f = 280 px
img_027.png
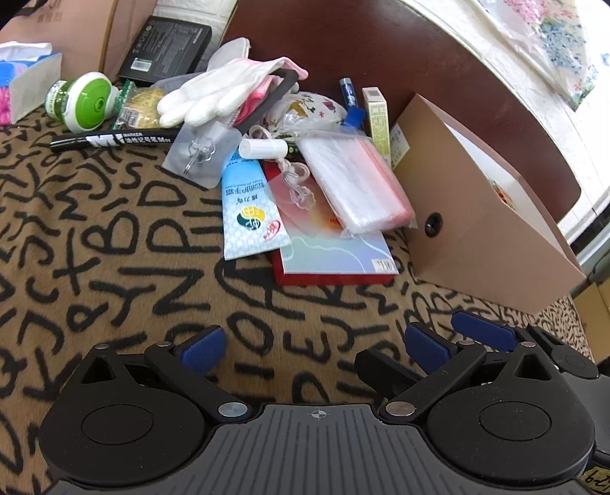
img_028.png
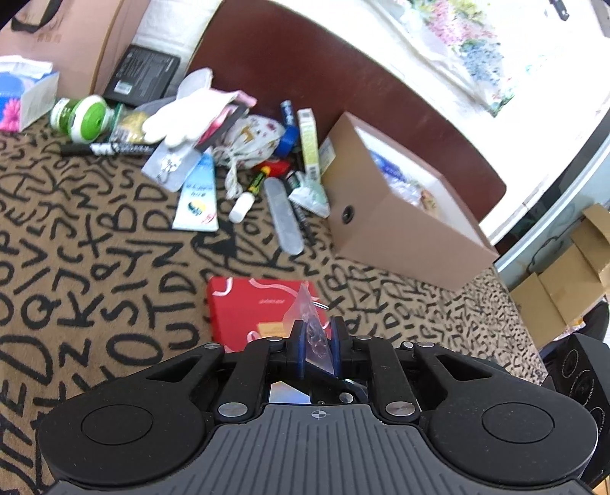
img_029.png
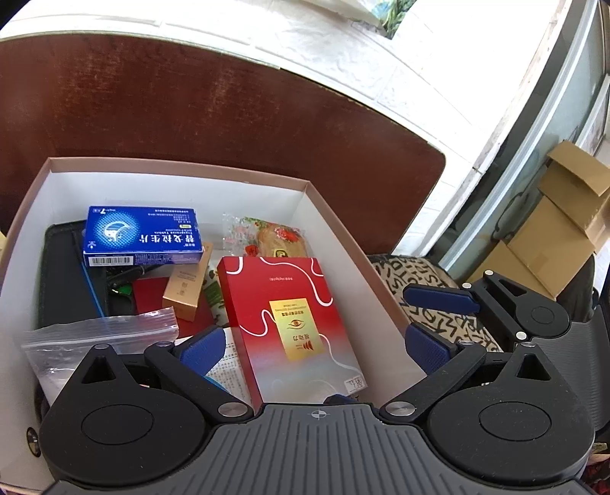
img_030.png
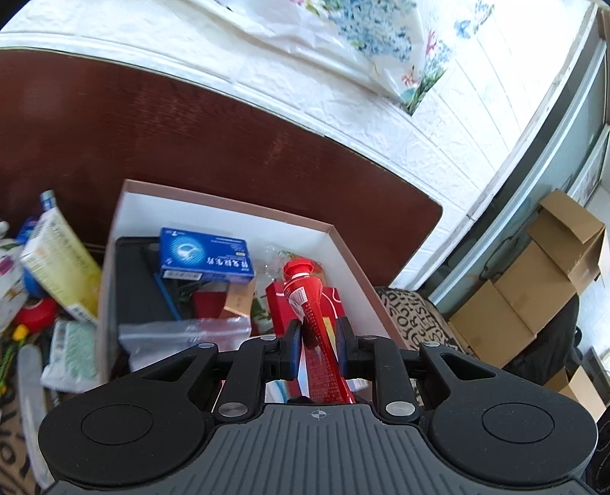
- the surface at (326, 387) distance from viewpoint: 12 centimetres
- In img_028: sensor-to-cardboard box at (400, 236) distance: 37 centimetres
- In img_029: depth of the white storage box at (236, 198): 30 centimetres
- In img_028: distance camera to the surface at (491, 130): 59 centimetres
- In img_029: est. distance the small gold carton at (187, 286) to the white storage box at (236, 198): 12 centimetres
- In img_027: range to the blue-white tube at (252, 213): 20 centimetres
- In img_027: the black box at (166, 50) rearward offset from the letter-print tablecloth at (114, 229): 10 centimetres
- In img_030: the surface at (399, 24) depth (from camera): 23 centimetres
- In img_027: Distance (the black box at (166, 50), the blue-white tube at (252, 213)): 28 centimetres
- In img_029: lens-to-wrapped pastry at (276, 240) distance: 30 centimetres
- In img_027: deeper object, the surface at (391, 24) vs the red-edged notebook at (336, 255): the surface at (391, 24)
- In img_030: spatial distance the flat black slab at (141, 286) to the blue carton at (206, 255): 8 centimetres
